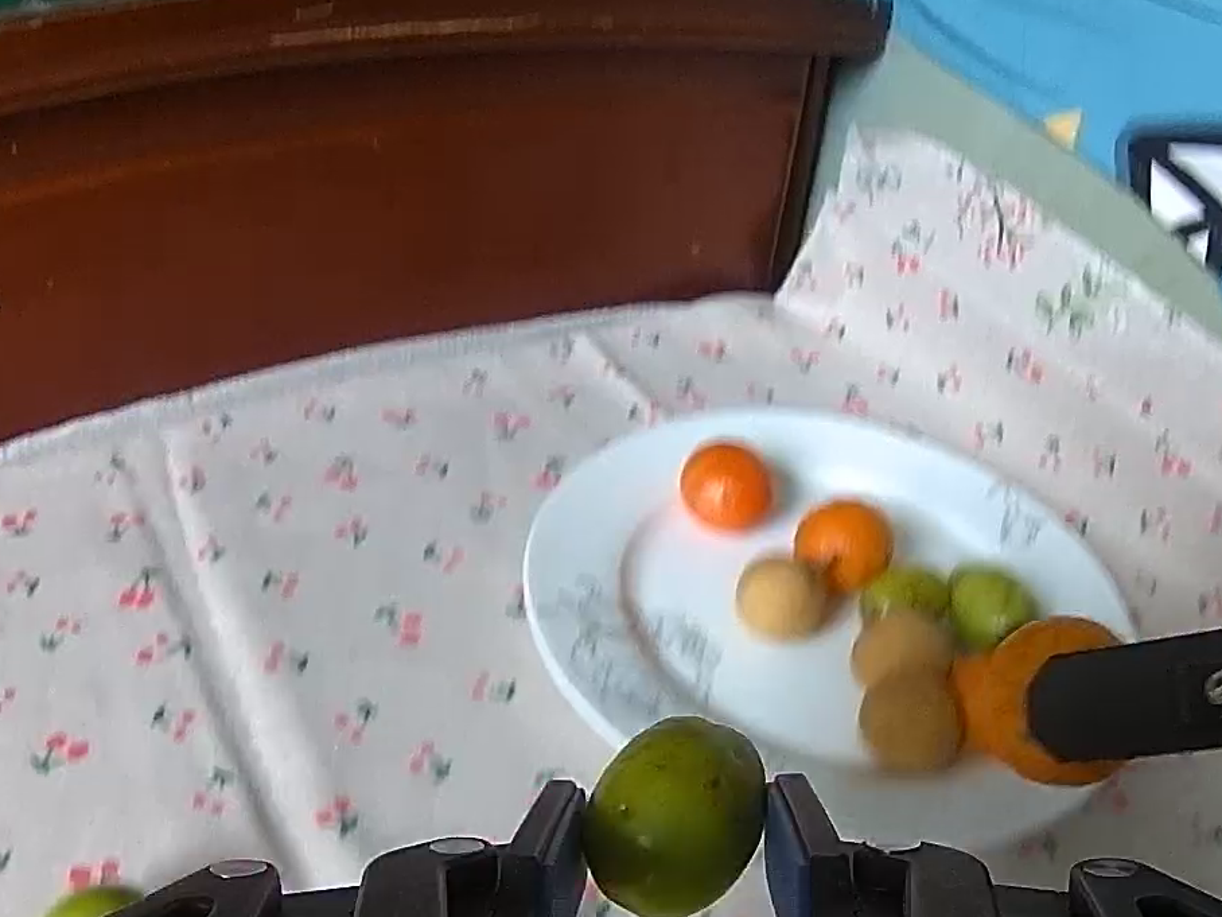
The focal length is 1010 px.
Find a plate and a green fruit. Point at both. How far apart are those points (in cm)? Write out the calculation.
Plate: at (641, 636), depth ~ 29.9 cm
Green fruit: at (678, 805), depth ~ 13.9 cm
Offset in the image plane ~ 1.7 cm
Depth offset = 29.9 - 13.9 = 16.0 cm
Distance = sqrt(offset in the image plane**2 + depth offset**2) = sqrt(1.7**2 + 16.0**2) = 16.1 cm
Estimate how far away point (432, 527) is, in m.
0.334
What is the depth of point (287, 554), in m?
0.312
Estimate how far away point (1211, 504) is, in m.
0.357
